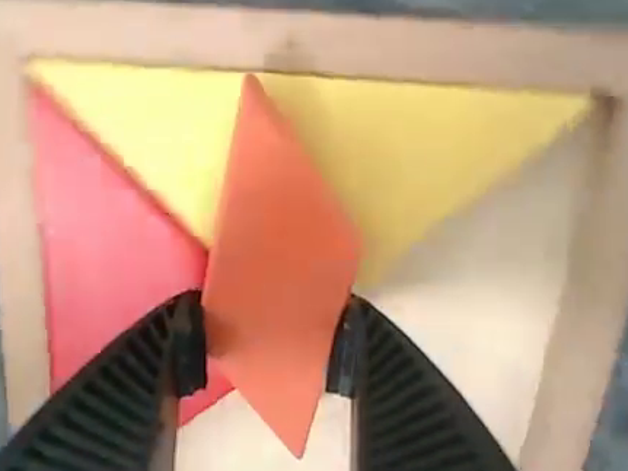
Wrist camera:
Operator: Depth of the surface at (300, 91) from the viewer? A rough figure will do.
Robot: 110 mm
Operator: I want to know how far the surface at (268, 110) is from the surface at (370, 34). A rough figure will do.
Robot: 20 mm
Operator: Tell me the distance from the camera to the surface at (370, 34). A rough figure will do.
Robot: 107 mm
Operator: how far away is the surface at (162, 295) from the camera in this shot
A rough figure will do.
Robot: 126 mm
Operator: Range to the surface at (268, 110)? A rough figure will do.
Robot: 108 mm
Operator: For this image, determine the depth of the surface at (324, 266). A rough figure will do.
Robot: 118 mm
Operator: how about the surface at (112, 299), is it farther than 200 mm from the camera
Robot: No
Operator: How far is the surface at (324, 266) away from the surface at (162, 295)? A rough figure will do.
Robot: 32 mm
